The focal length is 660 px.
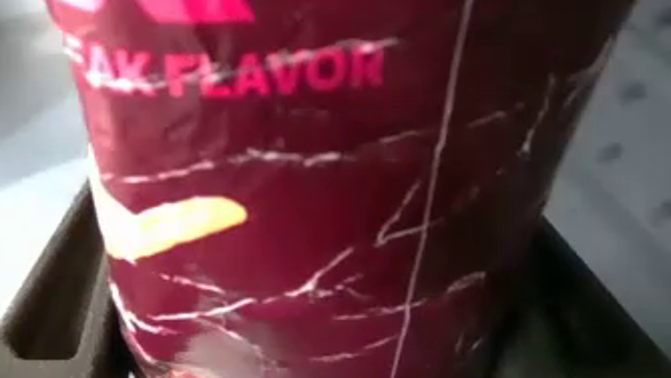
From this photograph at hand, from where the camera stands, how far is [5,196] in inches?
9.61

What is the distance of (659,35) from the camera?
197 mm

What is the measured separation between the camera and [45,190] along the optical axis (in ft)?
0.808

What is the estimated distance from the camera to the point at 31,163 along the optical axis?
25.5cm

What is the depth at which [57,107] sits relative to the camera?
0.279 metres

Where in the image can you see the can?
(338,123)

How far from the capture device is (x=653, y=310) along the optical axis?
223mm

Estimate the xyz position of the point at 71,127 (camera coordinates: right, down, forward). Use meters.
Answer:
(-0.113, -0.026, 0.270)

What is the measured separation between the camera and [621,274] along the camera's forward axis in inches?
9.13

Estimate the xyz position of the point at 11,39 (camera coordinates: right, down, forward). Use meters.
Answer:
(-0.165, -0.076, 0.315)

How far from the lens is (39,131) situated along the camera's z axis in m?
0.268
